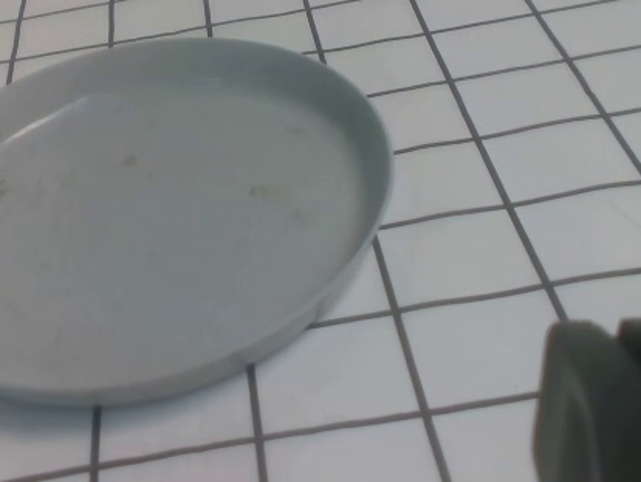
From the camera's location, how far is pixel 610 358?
0.342ft

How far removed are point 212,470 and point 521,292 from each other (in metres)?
0.114

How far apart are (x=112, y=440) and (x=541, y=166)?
183mm

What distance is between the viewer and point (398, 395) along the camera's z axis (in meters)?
0.281

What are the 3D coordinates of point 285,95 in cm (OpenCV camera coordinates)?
(-1.5, -6.1, 39.3)

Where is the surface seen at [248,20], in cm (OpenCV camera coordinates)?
(-3.5, -10.7, 45.5)

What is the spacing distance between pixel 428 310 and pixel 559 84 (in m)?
0.136

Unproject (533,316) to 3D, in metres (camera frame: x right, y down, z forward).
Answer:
(0.066, 0.024, 0.299)

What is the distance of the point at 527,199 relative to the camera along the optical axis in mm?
340

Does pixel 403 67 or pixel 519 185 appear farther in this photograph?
pixel 403 67

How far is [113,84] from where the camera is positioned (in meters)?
0.413

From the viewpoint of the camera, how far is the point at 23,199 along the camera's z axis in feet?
1.192

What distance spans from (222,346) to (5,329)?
0.076m

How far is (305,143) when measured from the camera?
37.2cm

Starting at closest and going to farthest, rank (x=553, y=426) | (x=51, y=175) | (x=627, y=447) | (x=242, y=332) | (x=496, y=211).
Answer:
(x=627, y=447) < (x=553, y=426) < (x=242, y=332) < (x=496, y=211) < (x=51, y=175)

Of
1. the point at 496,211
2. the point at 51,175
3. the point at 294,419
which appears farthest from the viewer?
the point at 51,175

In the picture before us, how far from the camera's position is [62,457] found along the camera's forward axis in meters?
0.275

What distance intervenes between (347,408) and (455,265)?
0.223ft

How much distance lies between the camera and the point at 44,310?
1.039 ft

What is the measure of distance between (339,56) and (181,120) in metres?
0.080

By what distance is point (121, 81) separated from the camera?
1.357 feet

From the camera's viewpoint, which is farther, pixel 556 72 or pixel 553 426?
pixel 556 72

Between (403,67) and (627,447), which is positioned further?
(403,67)
